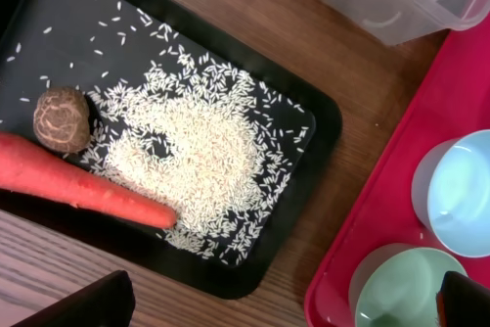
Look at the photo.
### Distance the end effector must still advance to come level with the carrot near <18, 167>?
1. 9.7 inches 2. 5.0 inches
2

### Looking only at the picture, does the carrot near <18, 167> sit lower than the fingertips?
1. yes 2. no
2

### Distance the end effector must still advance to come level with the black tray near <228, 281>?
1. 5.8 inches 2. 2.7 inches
1

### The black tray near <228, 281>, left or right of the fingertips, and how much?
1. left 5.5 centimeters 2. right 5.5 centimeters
1

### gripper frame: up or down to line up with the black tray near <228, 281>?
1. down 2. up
1

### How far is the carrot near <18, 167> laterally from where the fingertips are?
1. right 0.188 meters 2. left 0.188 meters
2

